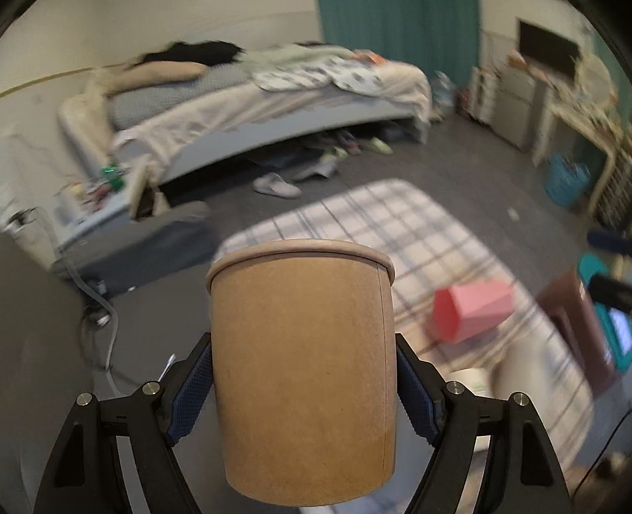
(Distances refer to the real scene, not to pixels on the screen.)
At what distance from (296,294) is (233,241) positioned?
361 mm

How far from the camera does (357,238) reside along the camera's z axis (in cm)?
38.8

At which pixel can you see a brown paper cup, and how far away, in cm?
[304, 371], 6.9 cm

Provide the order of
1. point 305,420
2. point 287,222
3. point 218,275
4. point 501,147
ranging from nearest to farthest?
point 305,420, point 218,275, point 287,222, point 501,147

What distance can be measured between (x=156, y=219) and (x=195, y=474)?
639 mm

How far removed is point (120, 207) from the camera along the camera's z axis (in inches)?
26.26

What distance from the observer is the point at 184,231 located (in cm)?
60.5

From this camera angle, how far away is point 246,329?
0.246ft

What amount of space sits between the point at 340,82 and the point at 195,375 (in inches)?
59.15

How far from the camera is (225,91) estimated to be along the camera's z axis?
1087 mm

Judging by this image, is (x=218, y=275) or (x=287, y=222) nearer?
(x=218, y=275)

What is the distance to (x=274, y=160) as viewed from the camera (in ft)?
5.340

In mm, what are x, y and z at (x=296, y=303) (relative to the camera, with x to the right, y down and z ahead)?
(-6, 14, 76)

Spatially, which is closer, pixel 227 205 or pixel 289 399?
pixel 289 399

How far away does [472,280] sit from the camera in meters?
0.315

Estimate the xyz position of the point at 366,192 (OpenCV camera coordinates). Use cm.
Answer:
(9.6, -12.3, 46.5)

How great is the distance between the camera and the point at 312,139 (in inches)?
64.64

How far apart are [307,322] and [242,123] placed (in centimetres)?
136.4
